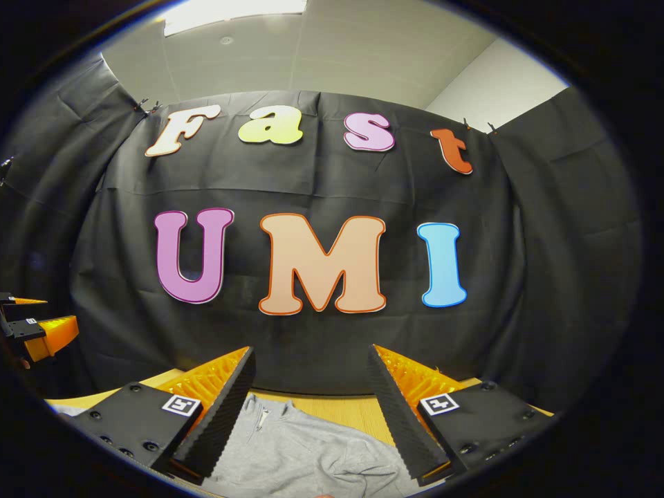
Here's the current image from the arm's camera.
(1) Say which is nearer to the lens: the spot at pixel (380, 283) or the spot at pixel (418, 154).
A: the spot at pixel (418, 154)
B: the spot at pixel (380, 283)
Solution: B
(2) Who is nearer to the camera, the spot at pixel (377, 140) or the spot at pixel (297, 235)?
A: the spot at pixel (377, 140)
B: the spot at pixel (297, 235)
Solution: B
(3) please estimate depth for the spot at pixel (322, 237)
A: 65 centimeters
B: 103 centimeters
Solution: A
